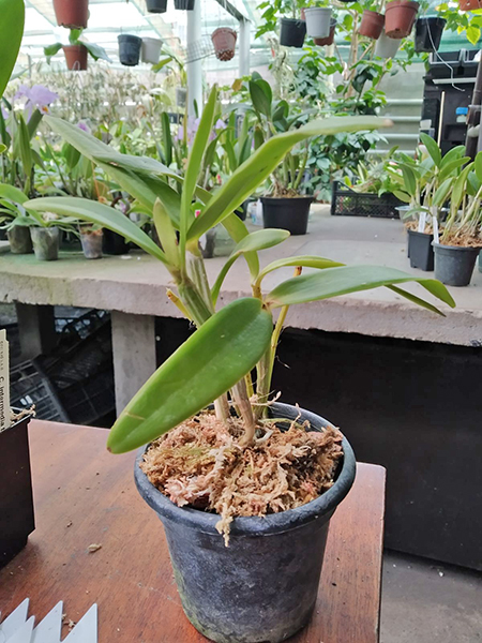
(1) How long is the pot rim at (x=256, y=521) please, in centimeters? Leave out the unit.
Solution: 12.2
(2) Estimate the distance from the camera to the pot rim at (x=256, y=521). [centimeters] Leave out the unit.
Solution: 42.5
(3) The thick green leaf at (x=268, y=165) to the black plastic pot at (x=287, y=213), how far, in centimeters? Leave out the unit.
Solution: 128.3
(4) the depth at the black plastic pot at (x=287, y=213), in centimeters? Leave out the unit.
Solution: 165.2
